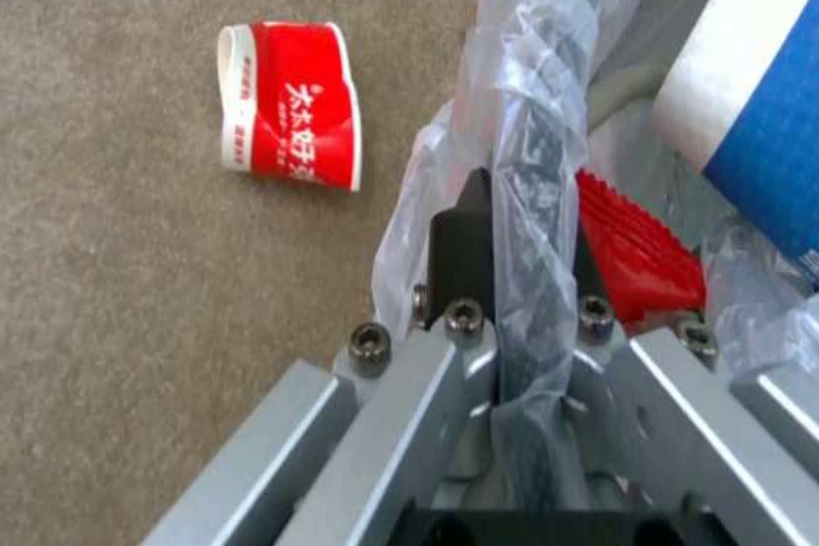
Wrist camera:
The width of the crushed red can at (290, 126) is 0.101 meters.
